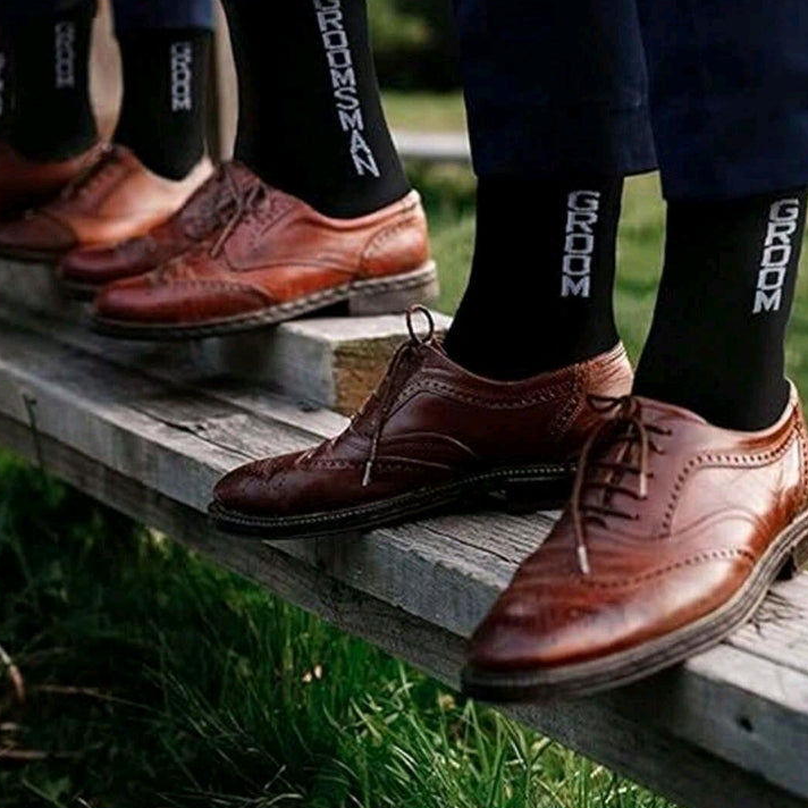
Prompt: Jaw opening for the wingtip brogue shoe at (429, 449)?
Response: approximately 0.1 meters

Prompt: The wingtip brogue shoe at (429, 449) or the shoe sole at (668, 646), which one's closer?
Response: the shoe sole

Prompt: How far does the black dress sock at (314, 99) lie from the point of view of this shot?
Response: approximately 2.2 meters

